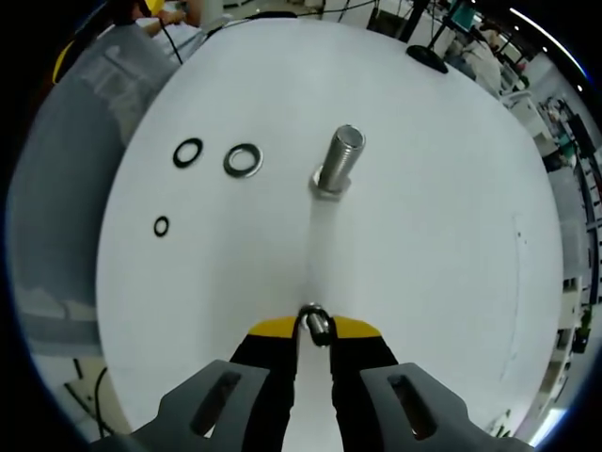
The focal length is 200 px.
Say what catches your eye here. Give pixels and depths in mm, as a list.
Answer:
- small washer (162, 226): 145 mm

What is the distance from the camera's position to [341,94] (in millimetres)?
196

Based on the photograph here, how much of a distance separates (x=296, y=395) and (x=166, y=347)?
4.78 inches

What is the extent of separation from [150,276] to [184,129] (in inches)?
6.12

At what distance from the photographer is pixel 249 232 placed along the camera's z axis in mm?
152

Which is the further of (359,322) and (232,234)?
(232,234)

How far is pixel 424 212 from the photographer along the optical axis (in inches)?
6.75

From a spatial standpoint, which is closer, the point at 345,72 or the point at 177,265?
the point at 177,265

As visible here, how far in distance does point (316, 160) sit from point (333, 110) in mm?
72

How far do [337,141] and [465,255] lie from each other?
18.5cm

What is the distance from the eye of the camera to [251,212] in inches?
6.12

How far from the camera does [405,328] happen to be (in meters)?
0.146

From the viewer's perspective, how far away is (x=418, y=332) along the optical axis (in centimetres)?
14.6

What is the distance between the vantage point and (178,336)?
0.126 metres

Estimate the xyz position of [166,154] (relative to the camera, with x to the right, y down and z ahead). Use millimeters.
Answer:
(-149, -79, 160)

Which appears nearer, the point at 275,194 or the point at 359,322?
the point at 359,322

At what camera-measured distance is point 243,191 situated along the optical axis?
158 mm

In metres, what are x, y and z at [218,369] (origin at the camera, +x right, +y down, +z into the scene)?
(-0.033, 0.052, 0.056)
